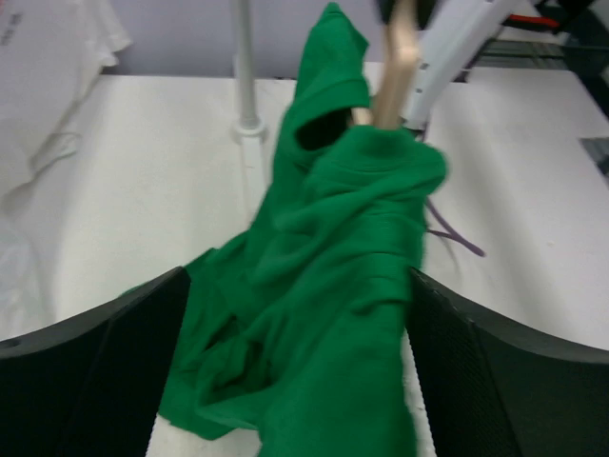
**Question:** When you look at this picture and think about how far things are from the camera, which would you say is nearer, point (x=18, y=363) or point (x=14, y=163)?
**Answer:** Point (x=18, y=363)

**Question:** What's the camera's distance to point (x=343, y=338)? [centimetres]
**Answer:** 13.2 centimeters

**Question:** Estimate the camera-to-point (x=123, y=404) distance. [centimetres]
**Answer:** 9.9 centimeters

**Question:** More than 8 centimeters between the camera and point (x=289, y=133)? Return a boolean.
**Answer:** True

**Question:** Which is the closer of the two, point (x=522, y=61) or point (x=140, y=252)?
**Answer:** Point (x=140, y=252)

